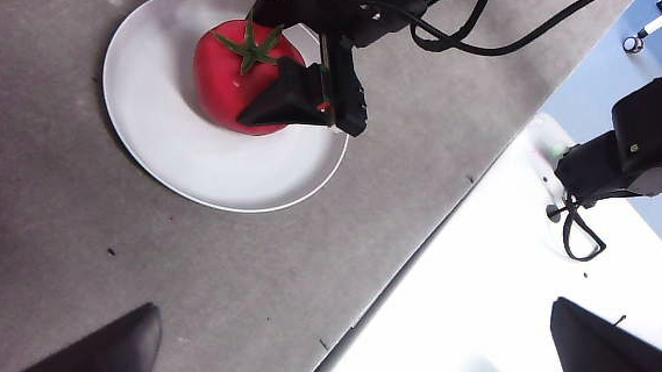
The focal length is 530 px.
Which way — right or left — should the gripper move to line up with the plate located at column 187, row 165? Left.
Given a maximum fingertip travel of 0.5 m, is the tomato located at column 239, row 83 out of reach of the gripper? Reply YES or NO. NO.
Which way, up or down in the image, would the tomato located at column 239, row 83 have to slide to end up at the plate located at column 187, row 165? Down.
